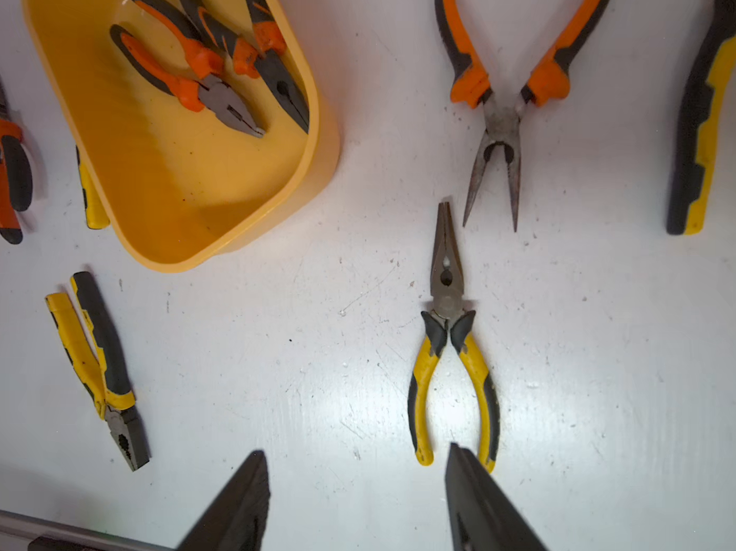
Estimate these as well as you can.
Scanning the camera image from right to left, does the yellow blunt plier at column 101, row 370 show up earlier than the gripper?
no

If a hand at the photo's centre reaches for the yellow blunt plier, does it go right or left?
left

